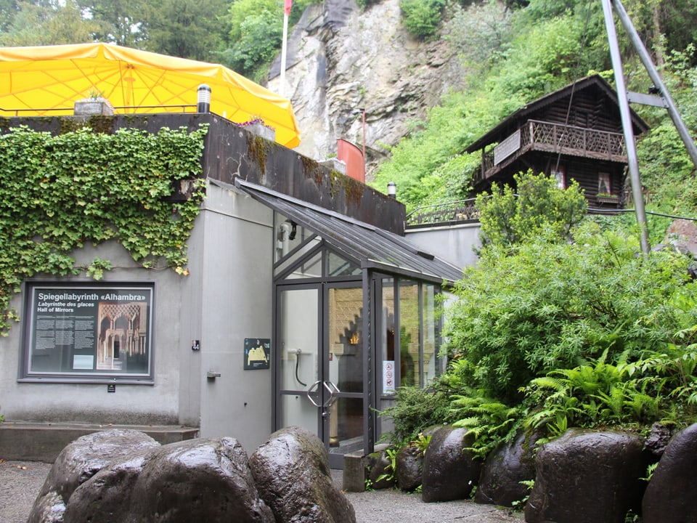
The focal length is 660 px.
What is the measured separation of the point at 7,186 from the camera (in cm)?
991

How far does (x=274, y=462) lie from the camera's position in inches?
206

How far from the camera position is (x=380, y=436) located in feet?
33.1

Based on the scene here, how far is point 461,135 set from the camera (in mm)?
31234

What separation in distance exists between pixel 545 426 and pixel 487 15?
36.1 meters

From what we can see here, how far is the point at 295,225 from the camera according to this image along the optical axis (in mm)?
11336

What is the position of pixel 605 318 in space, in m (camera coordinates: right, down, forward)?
(2.95, 0.65, 7.57)

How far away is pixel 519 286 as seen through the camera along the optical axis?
834 cm

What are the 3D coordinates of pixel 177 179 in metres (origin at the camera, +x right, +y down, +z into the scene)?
(-2.56, -1.23, 9.89)

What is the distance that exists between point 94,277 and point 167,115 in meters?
2.69

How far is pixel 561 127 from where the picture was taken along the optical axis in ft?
89.2

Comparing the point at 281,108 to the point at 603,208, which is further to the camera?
the point at 603,208

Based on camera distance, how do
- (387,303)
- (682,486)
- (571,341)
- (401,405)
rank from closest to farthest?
(682,486)
(571,341)
(401,405)
(387,303)

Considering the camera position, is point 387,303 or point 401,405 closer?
point 401,405

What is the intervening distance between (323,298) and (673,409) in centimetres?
567

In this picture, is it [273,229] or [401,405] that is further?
[273,229]

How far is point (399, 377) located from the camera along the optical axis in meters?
10.6

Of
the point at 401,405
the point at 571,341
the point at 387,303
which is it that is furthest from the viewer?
the point at 387,303

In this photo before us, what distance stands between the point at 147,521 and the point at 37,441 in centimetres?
545

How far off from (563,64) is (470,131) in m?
6.04

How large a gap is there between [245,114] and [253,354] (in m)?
6.75

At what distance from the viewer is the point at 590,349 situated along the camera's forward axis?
7324 mm

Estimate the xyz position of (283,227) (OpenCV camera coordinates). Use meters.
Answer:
(-1.11, -0.58, 11.32)
